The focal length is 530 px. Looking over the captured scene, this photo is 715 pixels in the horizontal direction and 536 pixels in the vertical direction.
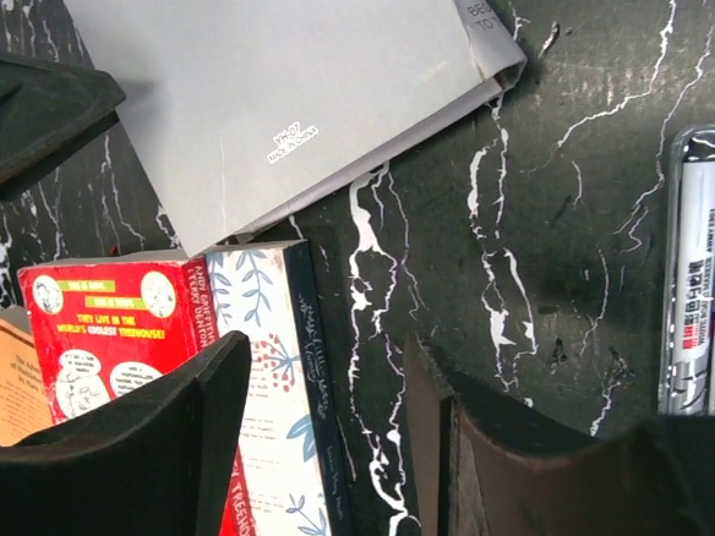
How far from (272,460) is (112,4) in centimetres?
22.7

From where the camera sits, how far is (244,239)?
26.8 cm

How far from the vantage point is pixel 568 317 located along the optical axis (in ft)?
0.674

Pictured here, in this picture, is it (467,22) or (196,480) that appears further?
(467,22)

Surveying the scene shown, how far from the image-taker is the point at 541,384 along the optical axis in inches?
8.51

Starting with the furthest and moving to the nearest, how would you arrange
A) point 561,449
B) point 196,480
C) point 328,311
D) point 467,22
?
point 328,311 > point 467,22 > point 196,480 > point 561,449

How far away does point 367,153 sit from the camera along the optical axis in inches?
7.73

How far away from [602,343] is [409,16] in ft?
0.450

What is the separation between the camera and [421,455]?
0.347 feet

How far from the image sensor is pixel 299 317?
0.809ft

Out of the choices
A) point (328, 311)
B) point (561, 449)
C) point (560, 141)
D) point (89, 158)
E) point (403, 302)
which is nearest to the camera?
point (561, 449)

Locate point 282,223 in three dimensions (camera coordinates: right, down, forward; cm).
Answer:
(-3.7, -2.2, 26.2)

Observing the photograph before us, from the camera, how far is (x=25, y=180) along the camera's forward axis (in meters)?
0.258

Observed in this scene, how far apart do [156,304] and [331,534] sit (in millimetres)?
145

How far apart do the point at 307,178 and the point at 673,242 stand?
0.428ft

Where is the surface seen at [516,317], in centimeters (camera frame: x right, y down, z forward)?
(6.4, 2.0, 21.5)

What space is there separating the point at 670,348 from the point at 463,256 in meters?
0.082

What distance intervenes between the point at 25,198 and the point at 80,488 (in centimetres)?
38.3

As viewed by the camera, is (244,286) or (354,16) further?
(244,286)

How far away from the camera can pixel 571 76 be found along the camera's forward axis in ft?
0.616

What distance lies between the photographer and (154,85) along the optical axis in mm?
232

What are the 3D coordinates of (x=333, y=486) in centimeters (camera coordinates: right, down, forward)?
(-1.2, 11.1, 26.6)
